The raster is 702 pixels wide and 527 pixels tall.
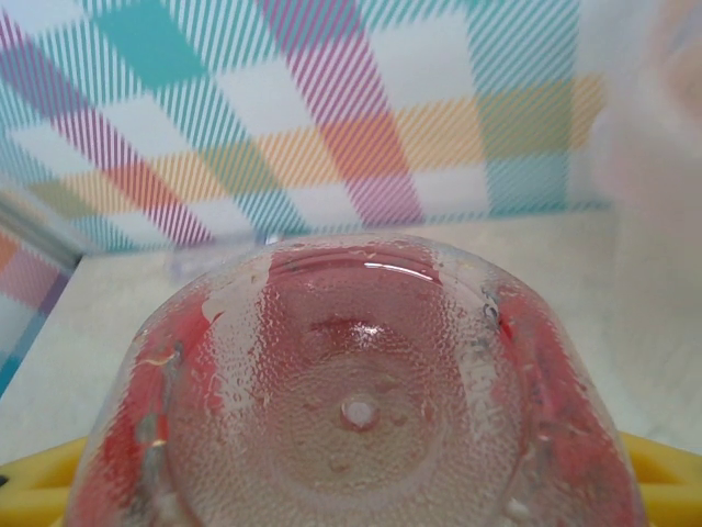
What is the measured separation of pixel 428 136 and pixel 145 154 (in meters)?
0.375

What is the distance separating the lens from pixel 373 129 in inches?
18.85

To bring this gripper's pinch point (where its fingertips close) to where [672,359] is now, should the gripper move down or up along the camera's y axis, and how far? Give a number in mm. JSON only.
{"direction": "down", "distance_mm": 49}

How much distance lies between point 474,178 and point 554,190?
0.095 meters

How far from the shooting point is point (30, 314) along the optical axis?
77.3cm

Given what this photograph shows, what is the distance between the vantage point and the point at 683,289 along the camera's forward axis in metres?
0.215

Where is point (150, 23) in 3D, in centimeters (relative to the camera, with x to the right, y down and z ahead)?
(-19.1, -23.6, 41.7)

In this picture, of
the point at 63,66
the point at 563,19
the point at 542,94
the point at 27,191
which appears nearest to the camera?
the point at 563,19

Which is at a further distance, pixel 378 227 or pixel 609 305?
pixel 378 227

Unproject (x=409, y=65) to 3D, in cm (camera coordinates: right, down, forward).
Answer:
(6.1, -19.1, 40.9)

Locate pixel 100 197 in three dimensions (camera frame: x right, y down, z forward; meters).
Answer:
(-0.386, -0.107, 0.674)

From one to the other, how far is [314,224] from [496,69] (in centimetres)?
32.9

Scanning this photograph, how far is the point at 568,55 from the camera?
37.7 cm

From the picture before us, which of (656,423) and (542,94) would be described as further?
(542,94)

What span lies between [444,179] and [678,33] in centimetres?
30.2

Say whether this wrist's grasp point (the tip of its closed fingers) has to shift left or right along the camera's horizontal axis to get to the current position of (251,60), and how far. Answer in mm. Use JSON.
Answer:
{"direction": "left", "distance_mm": 97}

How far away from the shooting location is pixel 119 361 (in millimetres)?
622

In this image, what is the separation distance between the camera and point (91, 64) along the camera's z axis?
18.40 inches

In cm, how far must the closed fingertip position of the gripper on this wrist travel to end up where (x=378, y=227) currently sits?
52.4

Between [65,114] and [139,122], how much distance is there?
0.327ft

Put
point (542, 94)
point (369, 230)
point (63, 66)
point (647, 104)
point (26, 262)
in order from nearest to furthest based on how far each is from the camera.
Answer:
point (647, 104)
point (542, 94)
point (63, 66)
point (369, 230)
point (26, 262)

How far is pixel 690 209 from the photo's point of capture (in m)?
0.171

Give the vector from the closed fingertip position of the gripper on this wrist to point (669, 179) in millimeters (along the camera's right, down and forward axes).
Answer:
(130, -70, 80)

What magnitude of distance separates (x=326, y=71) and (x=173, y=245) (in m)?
0.454

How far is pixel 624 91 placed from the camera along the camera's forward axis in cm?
18.9

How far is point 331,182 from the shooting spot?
56.3cm

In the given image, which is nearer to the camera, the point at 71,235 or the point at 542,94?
the point at 542,94
